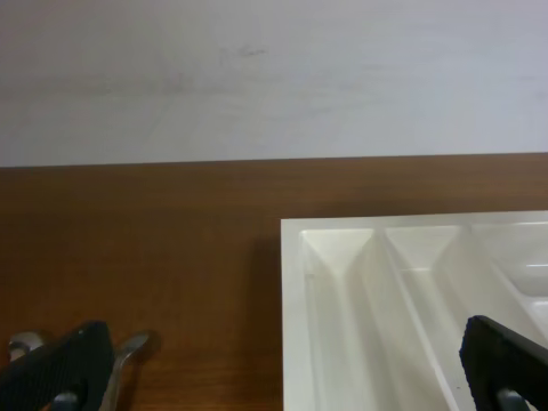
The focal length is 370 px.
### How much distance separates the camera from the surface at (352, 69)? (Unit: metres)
Depth: 0.541 m.

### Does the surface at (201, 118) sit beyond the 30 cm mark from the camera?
yes

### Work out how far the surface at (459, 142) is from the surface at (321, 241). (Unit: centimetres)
I get 38.6 cm.

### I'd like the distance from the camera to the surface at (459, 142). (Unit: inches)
Close to 23.4 in.

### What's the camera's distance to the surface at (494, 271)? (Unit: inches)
11.3 in.

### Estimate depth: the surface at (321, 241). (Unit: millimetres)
It's 344 mm away.

